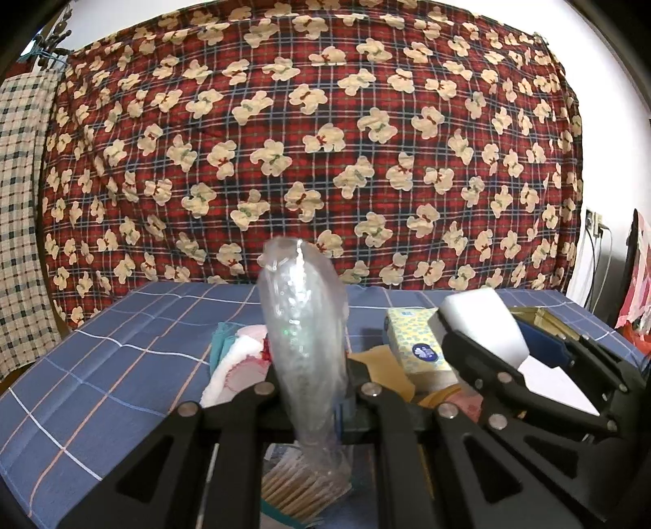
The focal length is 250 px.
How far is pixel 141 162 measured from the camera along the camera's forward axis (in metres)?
0.392

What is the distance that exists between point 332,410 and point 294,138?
17.56 inches

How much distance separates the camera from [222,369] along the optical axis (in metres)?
0.184

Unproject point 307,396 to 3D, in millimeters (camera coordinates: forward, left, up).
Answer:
(68, 3, -35)

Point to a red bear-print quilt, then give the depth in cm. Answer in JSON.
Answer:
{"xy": [326, 143], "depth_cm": 40.2}

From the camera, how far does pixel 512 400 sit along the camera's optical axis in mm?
62

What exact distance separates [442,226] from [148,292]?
25.29 inches

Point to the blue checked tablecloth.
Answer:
[102,366]

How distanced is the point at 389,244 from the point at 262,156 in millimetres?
299

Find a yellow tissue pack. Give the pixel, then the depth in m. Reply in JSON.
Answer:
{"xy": [419, 346], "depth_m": 0.220}

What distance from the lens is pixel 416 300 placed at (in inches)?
18.13

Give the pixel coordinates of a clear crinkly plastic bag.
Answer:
[303,322]

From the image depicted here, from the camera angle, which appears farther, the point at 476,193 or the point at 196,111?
the point at 476,193

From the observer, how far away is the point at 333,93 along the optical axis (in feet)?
1.224

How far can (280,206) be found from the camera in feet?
1.457

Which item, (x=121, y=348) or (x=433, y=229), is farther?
(x=433, y=229)

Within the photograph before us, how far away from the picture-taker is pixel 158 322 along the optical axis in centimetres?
33.2

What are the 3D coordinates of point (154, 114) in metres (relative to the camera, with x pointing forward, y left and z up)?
(0.358, 0.352, 0.350)

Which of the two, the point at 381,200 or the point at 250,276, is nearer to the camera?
the point at 381,200

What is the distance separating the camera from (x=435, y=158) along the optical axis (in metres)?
0.421

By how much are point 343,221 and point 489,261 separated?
38.4cm
